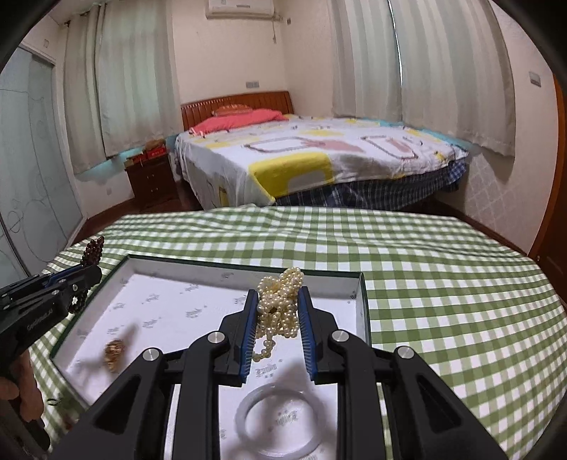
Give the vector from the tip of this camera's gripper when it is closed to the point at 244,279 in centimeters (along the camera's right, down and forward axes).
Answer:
(-3.7, 0.5, 11.1)

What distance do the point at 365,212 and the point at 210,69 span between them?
8.242 feet

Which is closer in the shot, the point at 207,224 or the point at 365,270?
the point at 365,270

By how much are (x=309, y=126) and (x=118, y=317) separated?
4.370 feet

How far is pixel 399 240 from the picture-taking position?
1.060 ft

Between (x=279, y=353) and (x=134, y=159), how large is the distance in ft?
7.061

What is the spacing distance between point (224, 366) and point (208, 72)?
272.3cm

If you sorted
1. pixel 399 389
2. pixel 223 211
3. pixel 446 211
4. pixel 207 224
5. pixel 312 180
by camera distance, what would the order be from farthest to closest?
pixel 446 211 → pixel 312 180 → pixel 223 211 → pixel 207 224 → pixel 399 389

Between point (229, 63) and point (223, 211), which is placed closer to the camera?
point (223, 211)

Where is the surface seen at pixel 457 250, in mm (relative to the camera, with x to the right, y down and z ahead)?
(306, 13, 273)

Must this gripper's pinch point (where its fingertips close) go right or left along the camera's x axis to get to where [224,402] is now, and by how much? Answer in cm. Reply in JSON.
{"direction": "left", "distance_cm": 4.4}

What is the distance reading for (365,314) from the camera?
166 millimetres

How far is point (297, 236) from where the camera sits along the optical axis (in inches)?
12.29

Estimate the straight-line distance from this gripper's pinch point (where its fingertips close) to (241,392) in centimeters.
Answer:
9.5

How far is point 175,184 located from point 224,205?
5.126 ft

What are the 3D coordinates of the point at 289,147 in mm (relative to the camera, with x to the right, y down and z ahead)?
(38, -289, 611)

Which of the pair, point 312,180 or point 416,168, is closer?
point 312,180

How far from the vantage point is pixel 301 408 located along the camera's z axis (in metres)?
0.132

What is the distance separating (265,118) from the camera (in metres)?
1.847

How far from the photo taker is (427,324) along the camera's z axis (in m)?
0.174

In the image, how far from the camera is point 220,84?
6.361ft

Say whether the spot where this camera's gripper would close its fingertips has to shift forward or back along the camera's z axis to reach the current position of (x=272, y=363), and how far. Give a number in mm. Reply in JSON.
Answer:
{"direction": "forward", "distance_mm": 40}

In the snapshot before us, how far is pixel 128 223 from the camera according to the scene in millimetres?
511

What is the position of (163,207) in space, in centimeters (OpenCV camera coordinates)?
(-105.7, -32.5, 182.4)

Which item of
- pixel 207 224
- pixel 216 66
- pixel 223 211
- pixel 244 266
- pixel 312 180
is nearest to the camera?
pixel 244 266

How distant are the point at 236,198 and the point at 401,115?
60.84 inches

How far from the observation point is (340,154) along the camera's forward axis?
533 mm
